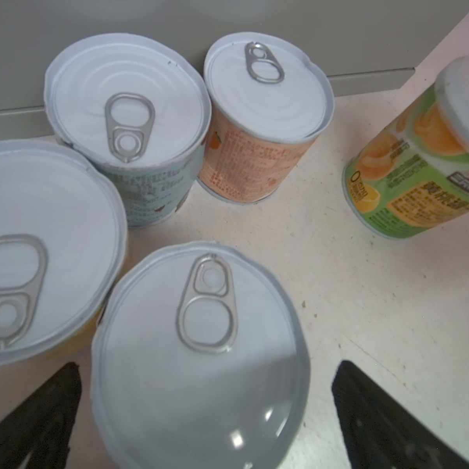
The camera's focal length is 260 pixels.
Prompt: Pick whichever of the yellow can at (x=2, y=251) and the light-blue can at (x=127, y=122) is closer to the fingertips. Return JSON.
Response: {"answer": "yellow can"}

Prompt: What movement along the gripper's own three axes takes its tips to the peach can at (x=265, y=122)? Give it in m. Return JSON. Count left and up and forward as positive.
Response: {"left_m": -0.033, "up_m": 0.074, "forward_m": 0.081}

